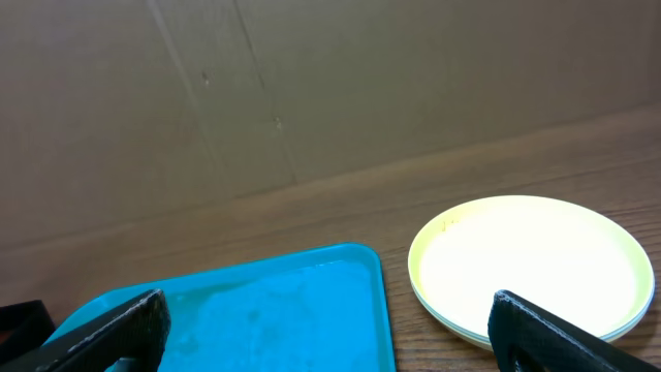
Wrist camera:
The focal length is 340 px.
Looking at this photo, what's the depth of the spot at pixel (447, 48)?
527mm.
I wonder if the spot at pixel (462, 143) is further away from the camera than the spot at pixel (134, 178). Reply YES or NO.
NO.
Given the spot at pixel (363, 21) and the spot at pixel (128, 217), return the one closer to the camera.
The spot at pixel (363, 21).
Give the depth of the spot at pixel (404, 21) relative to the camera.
518mm.
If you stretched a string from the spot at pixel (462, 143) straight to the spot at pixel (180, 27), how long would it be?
521mm.
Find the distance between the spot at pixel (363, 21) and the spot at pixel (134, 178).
542mm.
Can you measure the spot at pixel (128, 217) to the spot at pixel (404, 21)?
682mm.
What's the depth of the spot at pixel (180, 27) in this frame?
558mm.
